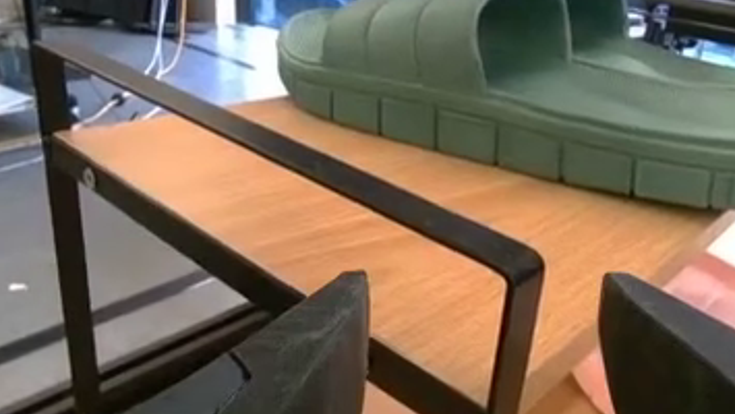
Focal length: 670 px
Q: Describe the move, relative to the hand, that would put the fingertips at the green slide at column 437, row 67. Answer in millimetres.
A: 7 millimetres left, then 15 millimetres up, then 133 millimetres forward
